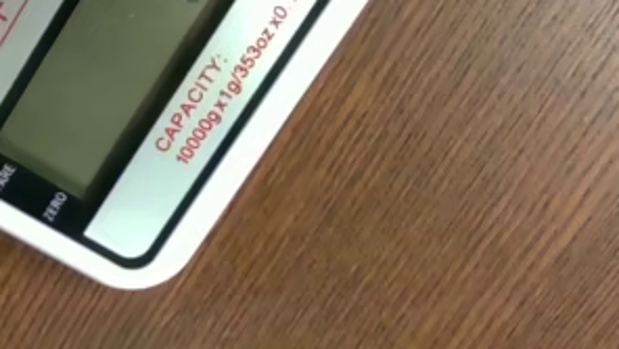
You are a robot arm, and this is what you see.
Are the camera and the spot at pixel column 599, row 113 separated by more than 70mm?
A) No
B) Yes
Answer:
B
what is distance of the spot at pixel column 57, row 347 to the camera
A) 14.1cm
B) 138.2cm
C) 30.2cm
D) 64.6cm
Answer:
A
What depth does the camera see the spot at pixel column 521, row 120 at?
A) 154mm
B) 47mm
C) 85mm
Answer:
A
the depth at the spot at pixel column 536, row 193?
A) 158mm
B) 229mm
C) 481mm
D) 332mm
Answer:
A
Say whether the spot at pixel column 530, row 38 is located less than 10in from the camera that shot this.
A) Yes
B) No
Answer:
A
